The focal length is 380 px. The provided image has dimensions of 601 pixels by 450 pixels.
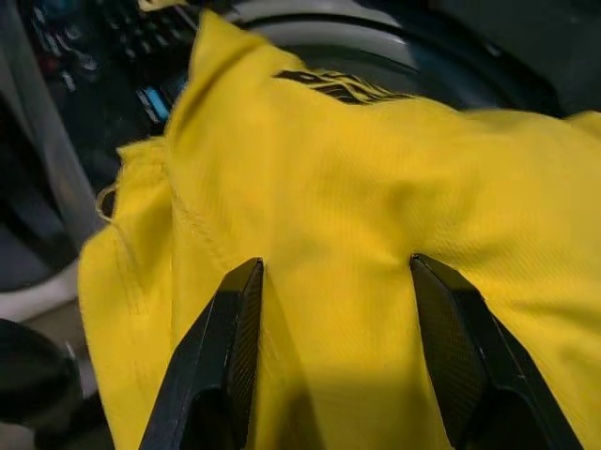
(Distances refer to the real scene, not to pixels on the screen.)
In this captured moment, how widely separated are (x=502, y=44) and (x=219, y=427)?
44.4 cm

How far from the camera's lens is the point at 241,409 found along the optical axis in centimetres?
7.7

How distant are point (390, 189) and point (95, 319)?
0.326 feet

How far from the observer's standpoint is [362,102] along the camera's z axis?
11.7 centimetres

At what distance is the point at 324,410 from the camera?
96 millimetres

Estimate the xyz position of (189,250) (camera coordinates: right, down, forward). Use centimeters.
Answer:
(-3.5, 1.0, 12.1)

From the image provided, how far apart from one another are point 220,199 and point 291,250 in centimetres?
3.3

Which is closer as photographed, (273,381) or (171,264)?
(273,381)

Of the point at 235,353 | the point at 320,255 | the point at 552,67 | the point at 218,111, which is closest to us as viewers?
the point at 235,353

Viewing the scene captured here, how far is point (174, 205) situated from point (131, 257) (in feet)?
0.07

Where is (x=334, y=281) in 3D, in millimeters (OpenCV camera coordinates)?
(9, 17, 103)

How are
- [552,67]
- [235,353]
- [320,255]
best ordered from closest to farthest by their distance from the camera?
[235,353], [320,255], [552,67]

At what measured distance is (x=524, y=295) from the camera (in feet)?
0.34

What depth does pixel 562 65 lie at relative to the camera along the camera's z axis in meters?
0.32

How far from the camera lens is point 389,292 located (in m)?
0.10

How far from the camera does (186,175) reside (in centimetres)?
13.0

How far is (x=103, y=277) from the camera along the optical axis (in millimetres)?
123

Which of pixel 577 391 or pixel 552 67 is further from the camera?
pixel 552 67

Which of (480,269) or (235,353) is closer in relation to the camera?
(235,353)

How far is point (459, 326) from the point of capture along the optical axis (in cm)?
8.0

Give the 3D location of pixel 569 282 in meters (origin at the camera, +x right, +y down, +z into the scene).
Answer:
(0.070, 0.016, 0.099)

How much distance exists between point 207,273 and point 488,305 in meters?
0.08
